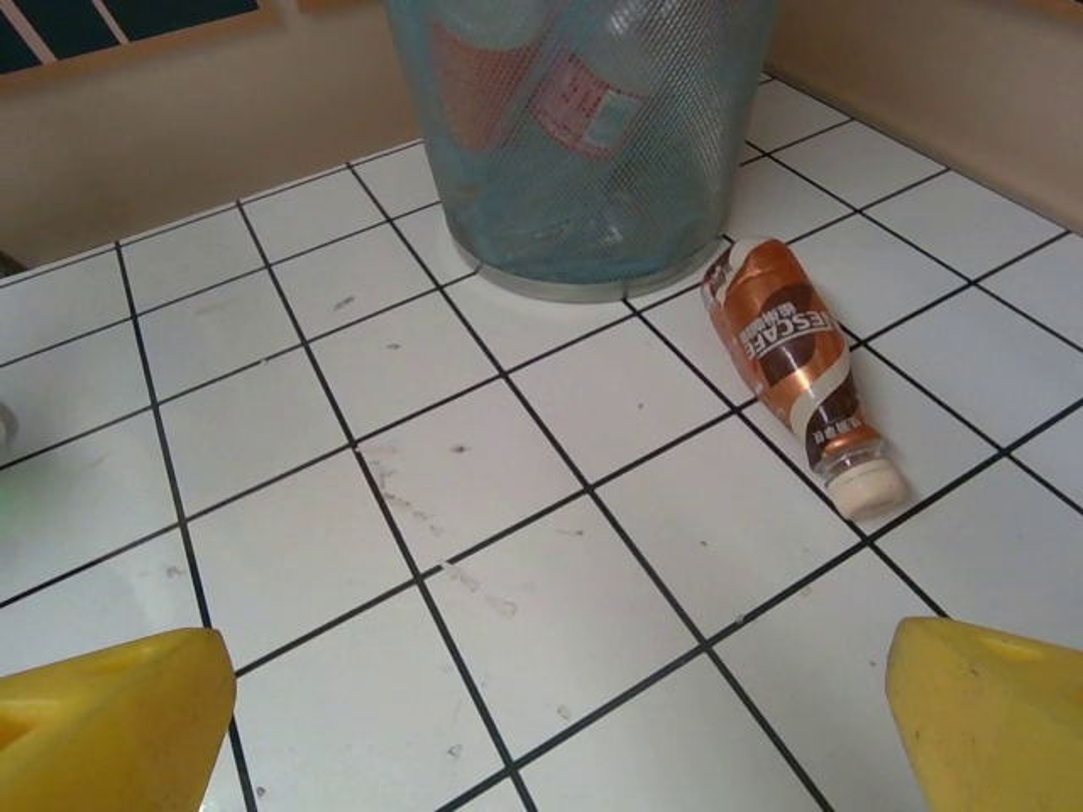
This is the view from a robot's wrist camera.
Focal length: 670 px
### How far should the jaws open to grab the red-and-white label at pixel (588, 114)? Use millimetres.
around 50 millimetres

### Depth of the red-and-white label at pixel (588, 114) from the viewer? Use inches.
around 13.5 inches

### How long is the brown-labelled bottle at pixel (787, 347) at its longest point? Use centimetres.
around 16.3 centimetres

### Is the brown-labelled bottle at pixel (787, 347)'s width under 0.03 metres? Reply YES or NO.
NO

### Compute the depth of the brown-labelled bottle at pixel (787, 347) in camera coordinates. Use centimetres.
around 34.5 centimetres

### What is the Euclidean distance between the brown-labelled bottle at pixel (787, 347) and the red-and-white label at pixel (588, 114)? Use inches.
around 6.2 inches

